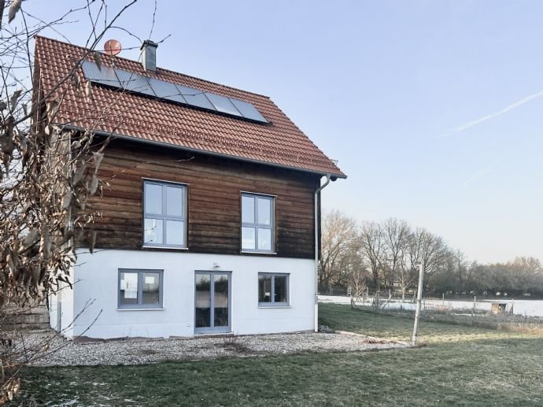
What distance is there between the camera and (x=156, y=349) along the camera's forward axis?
9.84m

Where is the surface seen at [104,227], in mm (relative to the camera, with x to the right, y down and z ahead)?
(-3628, 512, 10664)

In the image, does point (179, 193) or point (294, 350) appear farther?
point (179, 193)

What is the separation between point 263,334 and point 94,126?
10.9m

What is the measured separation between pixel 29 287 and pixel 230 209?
10538mm

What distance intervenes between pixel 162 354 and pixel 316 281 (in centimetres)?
597

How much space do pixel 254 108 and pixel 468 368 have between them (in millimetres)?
10248

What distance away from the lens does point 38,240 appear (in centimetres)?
216

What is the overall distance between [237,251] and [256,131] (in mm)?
3703

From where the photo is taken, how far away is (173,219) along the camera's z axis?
11.9 meters

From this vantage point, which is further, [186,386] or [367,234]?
[367,234]

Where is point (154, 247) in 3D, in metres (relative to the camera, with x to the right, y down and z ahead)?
(-2.72, 1.02, 11.43)

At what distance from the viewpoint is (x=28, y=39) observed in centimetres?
260

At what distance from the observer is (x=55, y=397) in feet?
19.4

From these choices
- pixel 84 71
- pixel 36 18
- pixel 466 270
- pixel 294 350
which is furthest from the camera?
pixel 466 270

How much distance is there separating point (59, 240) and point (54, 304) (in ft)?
36.4

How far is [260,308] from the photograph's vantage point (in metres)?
13.0

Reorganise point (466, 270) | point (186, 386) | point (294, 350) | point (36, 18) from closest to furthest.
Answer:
point (36, 18) → point (186, 386) → point (294, 350) → point (466, 270)

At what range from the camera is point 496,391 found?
23.9 ft

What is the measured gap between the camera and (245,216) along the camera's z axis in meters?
13.1

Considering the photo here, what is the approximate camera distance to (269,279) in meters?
13.4

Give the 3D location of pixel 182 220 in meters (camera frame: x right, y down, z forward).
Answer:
(-2.19, 0.43, 12.07)

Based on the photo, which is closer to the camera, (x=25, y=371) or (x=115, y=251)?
(x=25, y=371)
